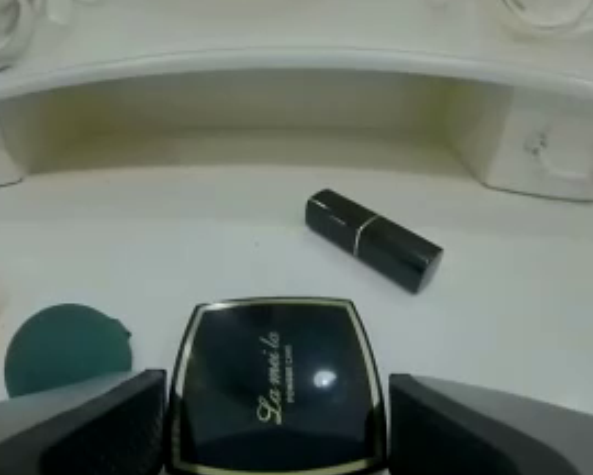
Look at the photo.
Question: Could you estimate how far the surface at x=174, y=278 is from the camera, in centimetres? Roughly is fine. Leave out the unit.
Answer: 16

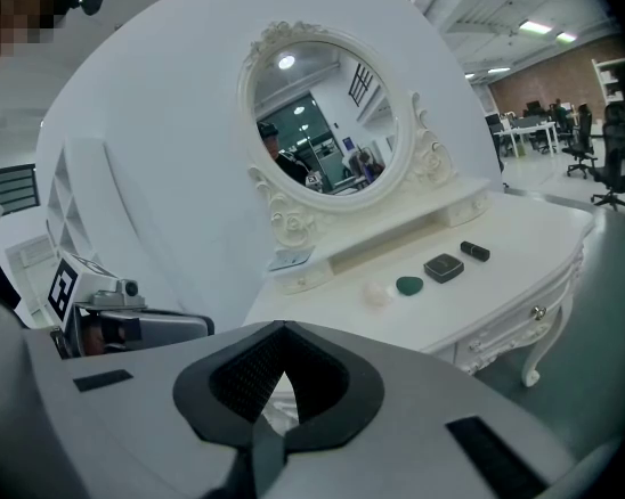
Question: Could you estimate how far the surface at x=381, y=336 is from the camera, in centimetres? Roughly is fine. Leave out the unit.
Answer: 28

